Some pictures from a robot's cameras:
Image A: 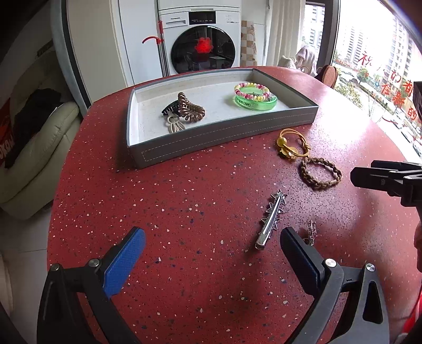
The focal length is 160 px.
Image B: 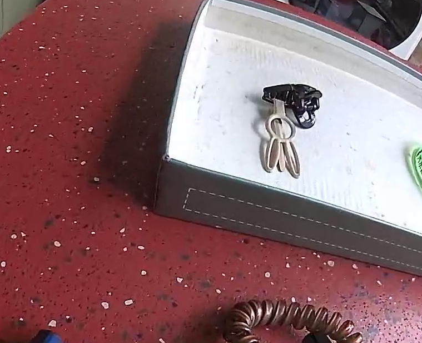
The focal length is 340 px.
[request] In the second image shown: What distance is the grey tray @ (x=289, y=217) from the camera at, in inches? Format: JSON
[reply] {"result_in": 5.6}
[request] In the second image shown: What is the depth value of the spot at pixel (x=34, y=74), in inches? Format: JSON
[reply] {"result_in": 8.2}
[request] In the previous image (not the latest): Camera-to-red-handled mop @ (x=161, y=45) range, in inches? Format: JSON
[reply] {"result_in": 26.9}
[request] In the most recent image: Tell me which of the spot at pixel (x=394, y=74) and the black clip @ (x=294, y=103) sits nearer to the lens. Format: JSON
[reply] {"result": "black clip @ (x=294, y=103)"}
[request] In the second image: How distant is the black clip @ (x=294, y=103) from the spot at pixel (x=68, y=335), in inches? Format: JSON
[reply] {"result_in": 7.2}
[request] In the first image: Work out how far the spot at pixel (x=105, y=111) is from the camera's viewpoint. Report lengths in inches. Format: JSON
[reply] {"result_in": 11.9}
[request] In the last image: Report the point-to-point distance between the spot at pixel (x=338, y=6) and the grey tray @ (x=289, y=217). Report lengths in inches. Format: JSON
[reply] {"result_in": 46.8}
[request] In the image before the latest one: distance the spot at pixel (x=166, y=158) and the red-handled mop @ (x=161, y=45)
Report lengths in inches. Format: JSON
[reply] {"result_in": 37.6}
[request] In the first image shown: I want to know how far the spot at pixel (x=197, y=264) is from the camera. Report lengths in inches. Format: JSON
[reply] {"result_in": 4.8}
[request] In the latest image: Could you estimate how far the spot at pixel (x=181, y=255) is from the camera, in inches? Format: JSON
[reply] {"result_in": 5.6}
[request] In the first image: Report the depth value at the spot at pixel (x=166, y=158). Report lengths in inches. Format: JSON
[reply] {"result_in": 7.3}
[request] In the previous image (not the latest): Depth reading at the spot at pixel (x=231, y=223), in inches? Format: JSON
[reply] {"result_in": 5.6}
